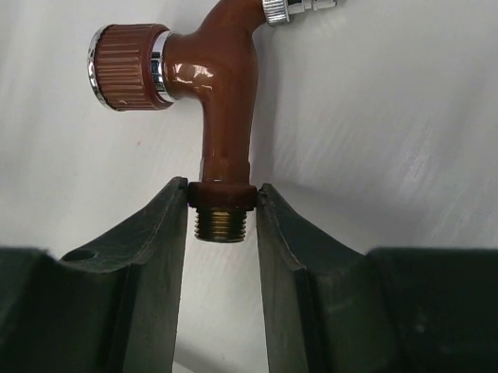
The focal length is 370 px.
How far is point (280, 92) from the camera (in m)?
0.159
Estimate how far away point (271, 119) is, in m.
0.161
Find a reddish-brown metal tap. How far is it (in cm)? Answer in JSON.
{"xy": [222, 79], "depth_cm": 13.8}
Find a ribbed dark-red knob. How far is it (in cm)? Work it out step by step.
Pixel: (125, 66)
Edge pixels: (128, 25), (130, 110)
Span in the image = √((130 - 128)² + (110 - 25)²) = 85 px
Actual span ≈ 3.5 cm
Depth = focal length · actual span / span in the image = 370 · 3.5 / 85 = 15.2 cm
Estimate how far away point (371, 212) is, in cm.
13.6
